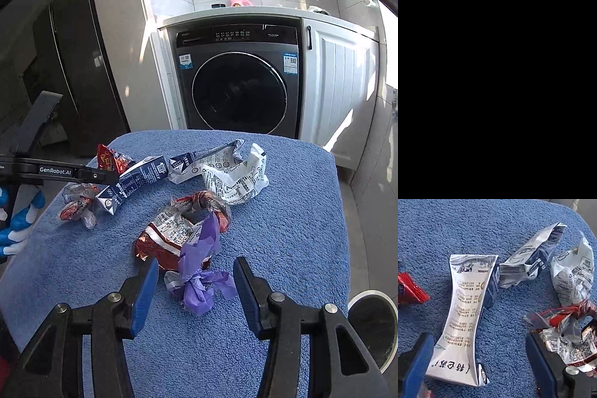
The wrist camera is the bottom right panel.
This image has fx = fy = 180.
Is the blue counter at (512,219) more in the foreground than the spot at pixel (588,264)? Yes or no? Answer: No.
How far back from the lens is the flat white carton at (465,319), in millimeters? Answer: The depth is 155mm.
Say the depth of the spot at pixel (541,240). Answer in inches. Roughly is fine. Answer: 9in from the camera.
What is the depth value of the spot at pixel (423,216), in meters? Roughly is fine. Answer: It's roughly 0.24m from the lens.
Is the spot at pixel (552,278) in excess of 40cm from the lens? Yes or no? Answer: No.
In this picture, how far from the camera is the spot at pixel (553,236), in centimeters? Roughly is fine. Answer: Close to 23cm.
